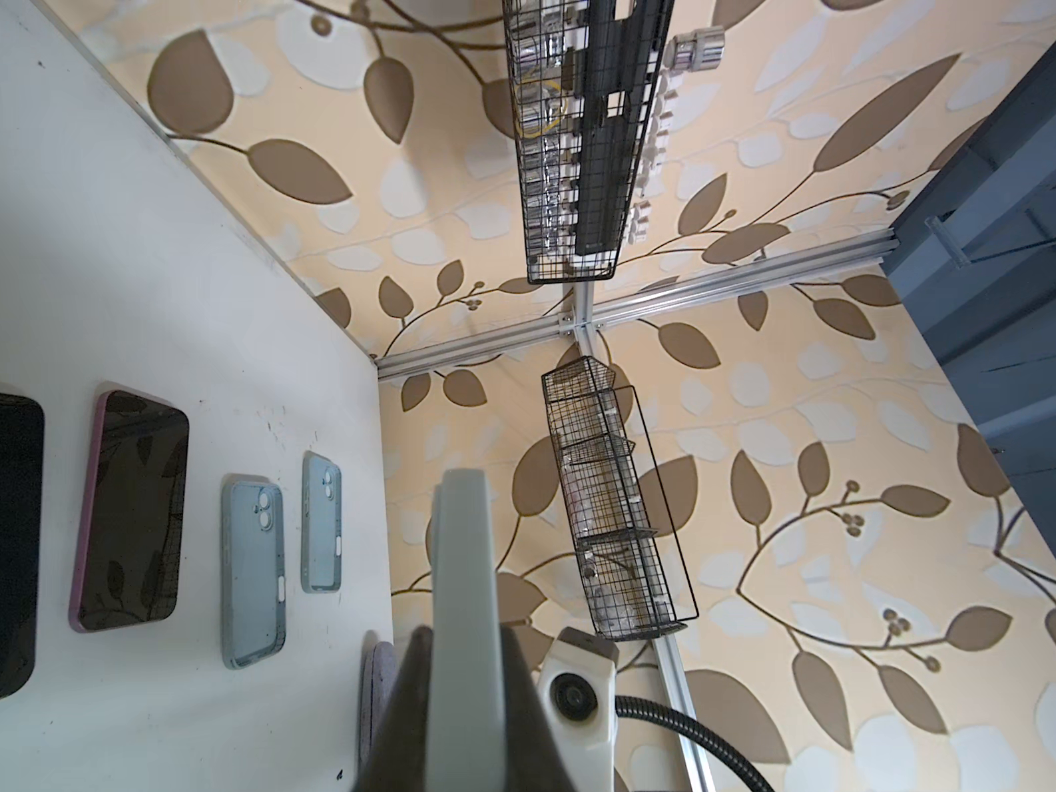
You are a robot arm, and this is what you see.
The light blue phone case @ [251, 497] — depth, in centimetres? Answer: 43.7 centimetres
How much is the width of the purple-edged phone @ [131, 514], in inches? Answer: 2.6 inches
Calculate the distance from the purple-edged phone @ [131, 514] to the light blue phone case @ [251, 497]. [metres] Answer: 0.133 metres
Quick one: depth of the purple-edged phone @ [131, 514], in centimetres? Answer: 30.7 centimetres
